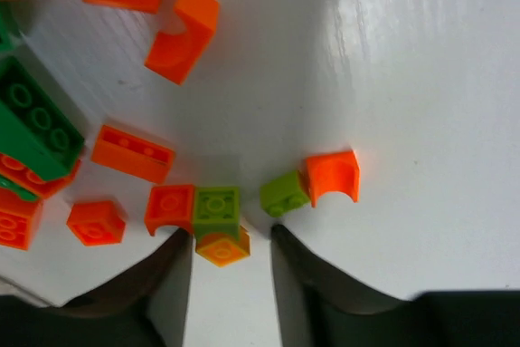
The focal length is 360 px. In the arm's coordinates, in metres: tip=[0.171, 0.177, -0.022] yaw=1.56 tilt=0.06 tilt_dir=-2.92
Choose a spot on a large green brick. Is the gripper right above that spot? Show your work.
Large green brick: at (0, 110)
Where the gripper would land: (230, 230)
Error right in the picture ≈ -0.056 m
Error up in the picture ≈ 0.070 m
Picture right, in the arm's axes = (cos(yaw), sin(yaw)) = (cos(1.56), sin(1.56)) = (0.011, 1.000)
Picture up, in the arm's axes = (-sin(yaw), cos(yaw)) = (-1.000, 0.011)
Move = error right × picture right + error up × picture up = -0.056 × (0.011, 1.000) + 0.070 × (-1.000, 0.011) = (-0.071, -0.055) m
Target = tip + move = (0.171, 0.177) + (-0.071, -0.055) = (0.100, 0.122) m
Distance to move = √((-0.071)² + (-0.055)²) = 0.090 m
Lined up (within 0.02 m)? 0.090 ≥ 0.02, so no
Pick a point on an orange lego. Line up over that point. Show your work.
Orange lego: at (174, 53)
Where the gripper would land: (230, 230)
Error right in the picture ≈ -0.012 m
Error up in the picture ≈ 0.083 m
Picture right, in the arm's axes = (cos(yaw), sin(yaw)) = (cos(1.56), sin(1.56)) = (0.011, 1.000)
Picture up, in the arm's axes = (-sin(yaw), cos(yaw)) = (-1.000, 0.011)
Move = error right × picture right + error up × picture up = -0.012 × (0.011, 1.000) + 0.083 × (-1.000, 0.011) = (-0.083, -0.011) m
Target = tip + move = (0.171, 0.177) + (-0.083, -0.011) = (0.088, 0.166) m
Distance to move = √((-0.083)² + (-0.011)²) = 0.084 m
Lined up already (within 0.02 m)? 0.084 ≥ 0.02, so no
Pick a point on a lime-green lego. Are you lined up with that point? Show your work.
Lime-green lego: at (283, 194)
Where the gripper would land: (230, 230)
Error right in the picture ≈ 0.019 m
Error up in the picture ≈ 0.031 m
Picture right, in the arm's axes = (cos(yaw), sin(yaw)) = (cos(1.56), sin(1.56)) = (0.011, 1.000)
Picture up, in the arm's axes = (-sin(yaw), cos(yaw)) = (-1.000, 0.011)
Move = error right × picture right + error up × picture up = 0.019 × (0.011, 1.000) + 0.031 × (-1.000, 0.011) = (-0.031, 0.019) m
Target = tip + move = (0.171, 0.177) + (-0.031, 0.019) = (0.140, 0.196) m
Distance to move = √((-0.031)² + 0.019²) = 0.036 m
Lined up (within 0.02 m)? 0.036 ≥ 0.02, so no
